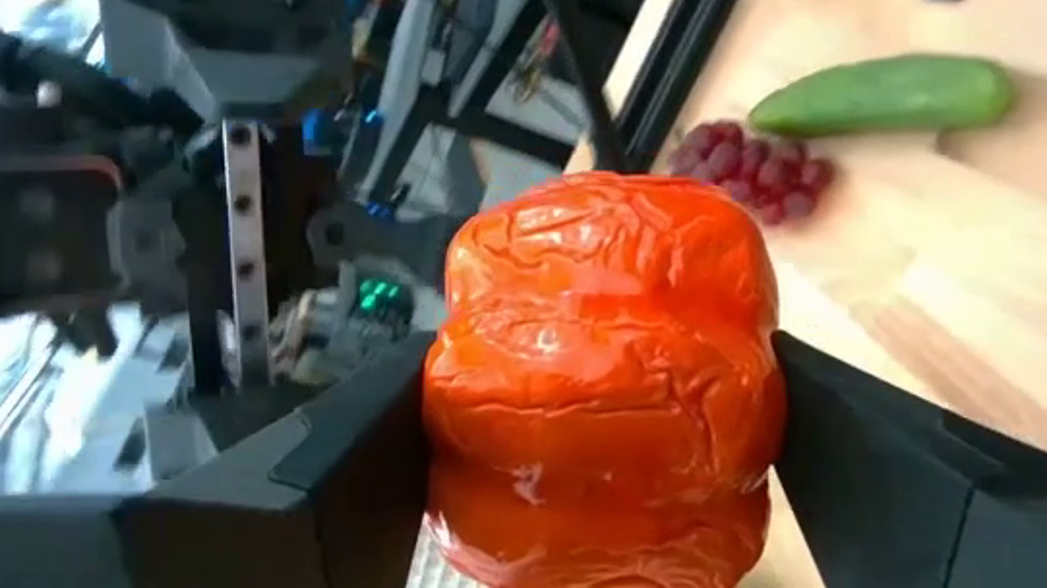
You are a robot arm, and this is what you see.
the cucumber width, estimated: 36 millimeters
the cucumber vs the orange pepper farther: the cucumber
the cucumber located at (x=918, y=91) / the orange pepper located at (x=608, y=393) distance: 291 millimeters
